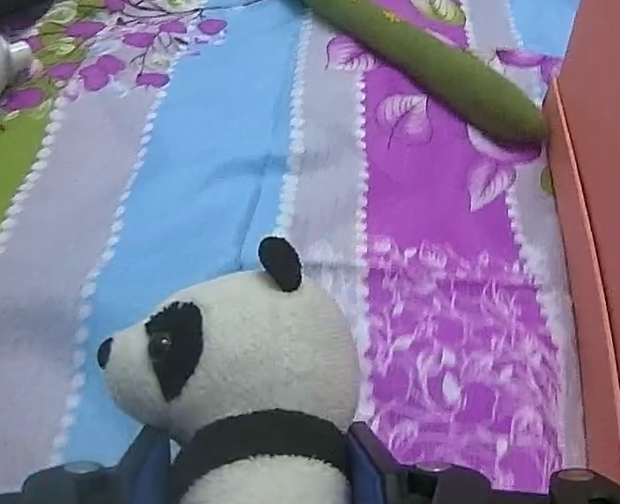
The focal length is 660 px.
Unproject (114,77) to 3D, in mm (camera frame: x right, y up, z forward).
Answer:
(-115, 105, 369)

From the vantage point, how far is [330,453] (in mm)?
132

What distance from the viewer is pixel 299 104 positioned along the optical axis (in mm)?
362

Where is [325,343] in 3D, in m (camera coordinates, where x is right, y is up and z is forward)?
(0.004, -0.021, 0.149)

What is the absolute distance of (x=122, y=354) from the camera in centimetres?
15.3

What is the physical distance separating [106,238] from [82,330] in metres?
0.053

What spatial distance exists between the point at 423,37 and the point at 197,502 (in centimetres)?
33.8

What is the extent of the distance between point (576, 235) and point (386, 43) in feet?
0.593

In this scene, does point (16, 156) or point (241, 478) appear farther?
point (16, 156)

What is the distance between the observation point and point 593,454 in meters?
0.218

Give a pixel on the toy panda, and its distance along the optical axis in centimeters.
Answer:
(240, 374), 14.1 centimeters

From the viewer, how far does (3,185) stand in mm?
306

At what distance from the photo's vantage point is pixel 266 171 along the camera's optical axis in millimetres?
321

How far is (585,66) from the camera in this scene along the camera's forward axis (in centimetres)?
30.6

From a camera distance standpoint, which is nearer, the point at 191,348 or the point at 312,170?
the point at 191,348

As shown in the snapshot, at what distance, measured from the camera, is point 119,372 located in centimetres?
15.3

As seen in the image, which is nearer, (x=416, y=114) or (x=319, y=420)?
(x=319, y=420)
